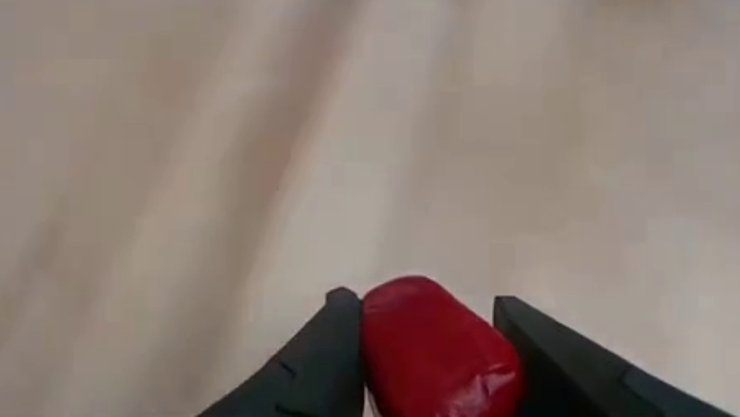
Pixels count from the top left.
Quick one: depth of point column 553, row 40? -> Point column 553, row 40 sits about 24cm away.
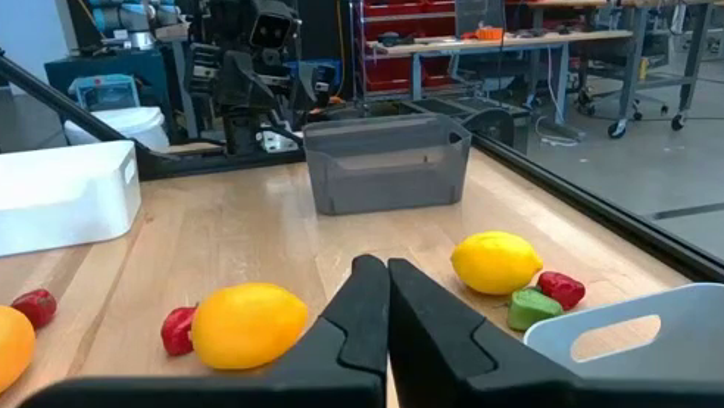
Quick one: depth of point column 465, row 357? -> Point column 465, row 357 sits about 6cm away.
